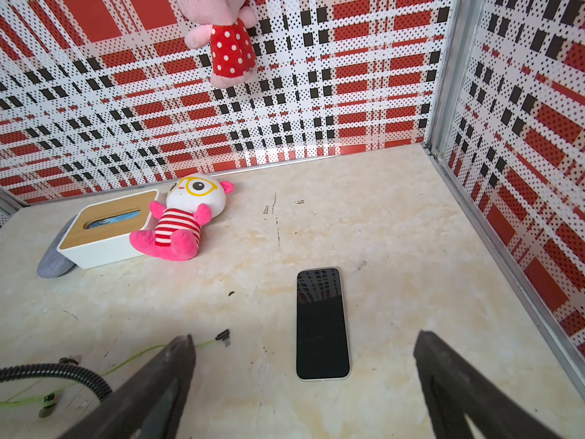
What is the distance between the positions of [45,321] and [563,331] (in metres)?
0.831

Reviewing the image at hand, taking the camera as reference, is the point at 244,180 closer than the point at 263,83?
No

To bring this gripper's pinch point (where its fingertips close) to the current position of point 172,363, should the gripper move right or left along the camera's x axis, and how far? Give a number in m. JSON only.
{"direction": "left", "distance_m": 0.045}

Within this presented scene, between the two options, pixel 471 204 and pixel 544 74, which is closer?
pixel 544 74

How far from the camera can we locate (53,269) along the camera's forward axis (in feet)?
1.657

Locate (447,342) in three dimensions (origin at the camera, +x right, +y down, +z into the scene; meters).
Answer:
(0.203, 0.149, 0.315)

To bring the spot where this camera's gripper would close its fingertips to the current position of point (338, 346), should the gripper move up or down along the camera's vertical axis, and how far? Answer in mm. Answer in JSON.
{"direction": "down", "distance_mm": 110}

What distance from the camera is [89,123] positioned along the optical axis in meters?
0.617

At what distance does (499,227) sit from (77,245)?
78.9 centimetres

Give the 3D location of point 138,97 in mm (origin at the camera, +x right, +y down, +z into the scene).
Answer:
(-354, -262, 575)

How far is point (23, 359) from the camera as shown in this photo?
1.370 ft

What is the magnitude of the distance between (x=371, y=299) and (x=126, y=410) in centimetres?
35.3

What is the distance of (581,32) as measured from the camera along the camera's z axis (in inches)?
10.31

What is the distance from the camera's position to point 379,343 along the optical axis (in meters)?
0.330

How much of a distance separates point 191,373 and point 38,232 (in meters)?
0.800

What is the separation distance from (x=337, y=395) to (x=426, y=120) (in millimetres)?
584

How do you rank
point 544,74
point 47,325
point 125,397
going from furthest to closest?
point 47,325, point 544,74, point 125,397

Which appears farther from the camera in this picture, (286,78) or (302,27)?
(286,78)

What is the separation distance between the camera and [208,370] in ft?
1.149

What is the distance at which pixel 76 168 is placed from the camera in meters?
0.704

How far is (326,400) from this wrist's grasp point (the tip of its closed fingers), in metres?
0.261

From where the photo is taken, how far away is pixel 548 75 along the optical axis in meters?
0.308

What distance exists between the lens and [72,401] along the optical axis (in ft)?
1.178

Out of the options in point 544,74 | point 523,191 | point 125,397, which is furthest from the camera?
point 523,191

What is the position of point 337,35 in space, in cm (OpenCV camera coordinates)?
(9.1, -34.3, 48.0)

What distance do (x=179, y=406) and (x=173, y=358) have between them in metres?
0.018

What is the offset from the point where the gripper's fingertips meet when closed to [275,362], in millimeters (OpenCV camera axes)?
(-27, 133, 245)
